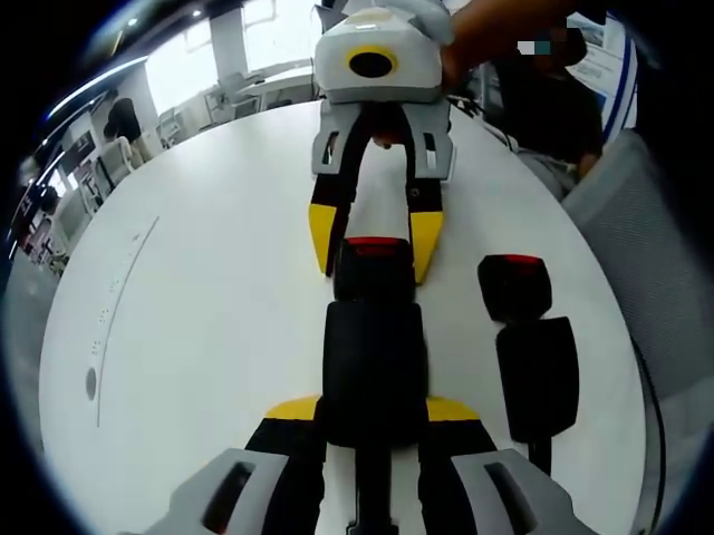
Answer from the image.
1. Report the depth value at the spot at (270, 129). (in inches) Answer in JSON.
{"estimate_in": 14.1}
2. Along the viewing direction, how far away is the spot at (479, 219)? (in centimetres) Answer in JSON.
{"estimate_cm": 19.9}
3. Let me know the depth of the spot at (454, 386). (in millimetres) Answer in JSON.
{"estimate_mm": 124}
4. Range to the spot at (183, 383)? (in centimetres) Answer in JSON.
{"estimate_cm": 12.1}
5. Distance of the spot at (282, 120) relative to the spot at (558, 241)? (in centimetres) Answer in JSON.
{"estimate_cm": 52.3}
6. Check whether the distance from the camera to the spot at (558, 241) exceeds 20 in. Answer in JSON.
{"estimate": false}
